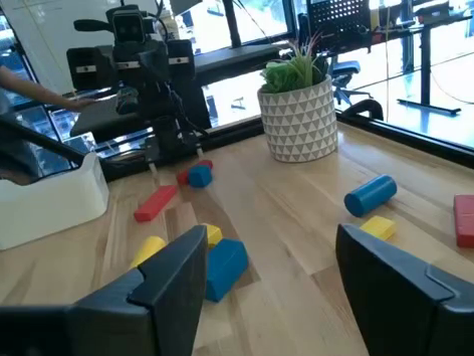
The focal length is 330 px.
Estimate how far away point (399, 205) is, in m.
0.401
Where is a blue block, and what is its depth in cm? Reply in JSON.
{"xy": [229, 255], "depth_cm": 33.5}
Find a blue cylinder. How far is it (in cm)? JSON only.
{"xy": [378, 190], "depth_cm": 39.6}
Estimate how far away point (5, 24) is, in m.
2.228
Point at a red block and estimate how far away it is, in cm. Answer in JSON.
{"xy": [472, 229], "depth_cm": 31.0}
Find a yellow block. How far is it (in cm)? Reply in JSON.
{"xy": [378, 226], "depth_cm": 34.6}
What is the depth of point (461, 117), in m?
2.397
